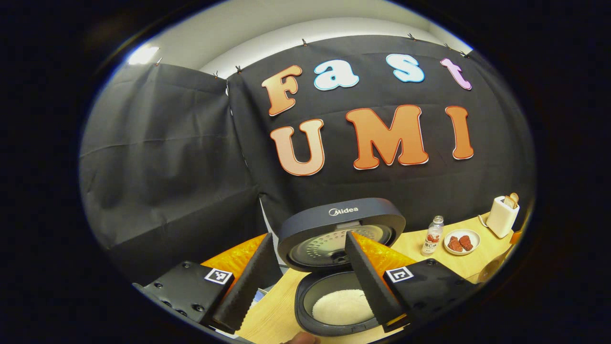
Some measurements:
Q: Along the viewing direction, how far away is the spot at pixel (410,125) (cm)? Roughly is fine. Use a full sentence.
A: The range from the camera to the spot at pixel (410,125) is 53 cm.
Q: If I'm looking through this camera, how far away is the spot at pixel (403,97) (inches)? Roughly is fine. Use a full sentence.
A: Looking through the camera, the spot at pixel (403,97) is about 20 in away.
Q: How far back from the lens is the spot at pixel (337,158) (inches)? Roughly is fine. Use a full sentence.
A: The z-distance from the camera to the spot at pixel (337,158) is 29 in.
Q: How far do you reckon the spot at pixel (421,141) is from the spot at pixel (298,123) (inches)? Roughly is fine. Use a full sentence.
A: The actual distance between the spot at pixel (421,141) and the spot at pixel (298,123) is close to 25 in.
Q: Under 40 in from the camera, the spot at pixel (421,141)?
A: Yes
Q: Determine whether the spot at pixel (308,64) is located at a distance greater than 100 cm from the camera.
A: No
